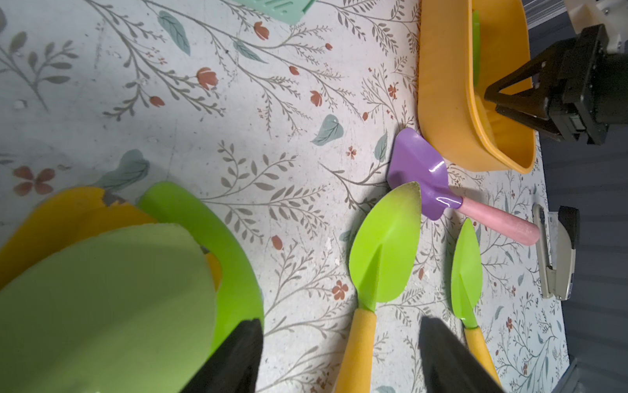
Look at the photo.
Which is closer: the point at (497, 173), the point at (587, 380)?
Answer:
point at (497, 173)
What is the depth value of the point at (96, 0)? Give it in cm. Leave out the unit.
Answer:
13.1
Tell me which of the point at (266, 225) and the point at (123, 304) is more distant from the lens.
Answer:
point at (266, 225)
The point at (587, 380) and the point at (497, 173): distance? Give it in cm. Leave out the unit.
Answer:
48.1
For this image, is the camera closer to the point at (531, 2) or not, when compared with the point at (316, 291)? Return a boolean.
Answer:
False
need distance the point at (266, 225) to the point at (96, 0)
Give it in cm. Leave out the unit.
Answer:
13.4
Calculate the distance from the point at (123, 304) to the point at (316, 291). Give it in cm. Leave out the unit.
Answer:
11.2
